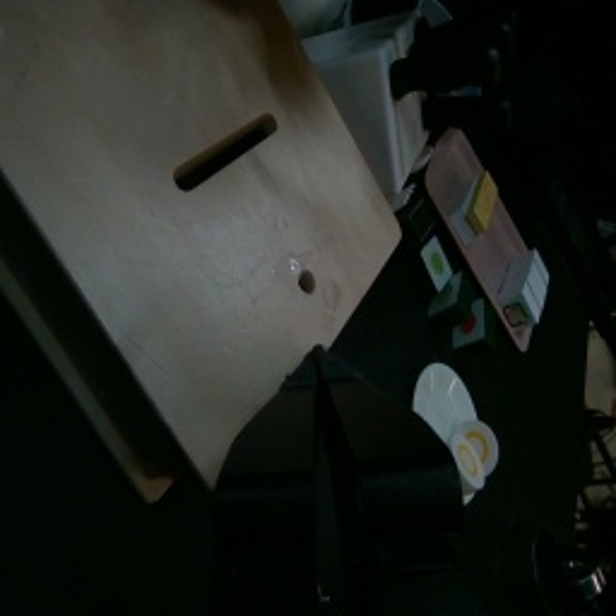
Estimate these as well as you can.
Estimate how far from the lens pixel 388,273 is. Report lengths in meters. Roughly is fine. ~0.40 m
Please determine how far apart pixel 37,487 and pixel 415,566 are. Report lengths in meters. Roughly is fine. ~0.21 m
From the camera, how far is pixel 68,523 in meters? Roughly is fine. ~0.20 m
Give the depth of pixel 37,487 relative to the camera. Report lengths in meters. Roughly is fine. ~0.19 m
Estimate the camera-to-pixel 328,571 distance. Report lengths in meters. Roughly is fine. ~0.28 m
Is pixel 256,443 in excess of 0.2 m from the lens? Nope
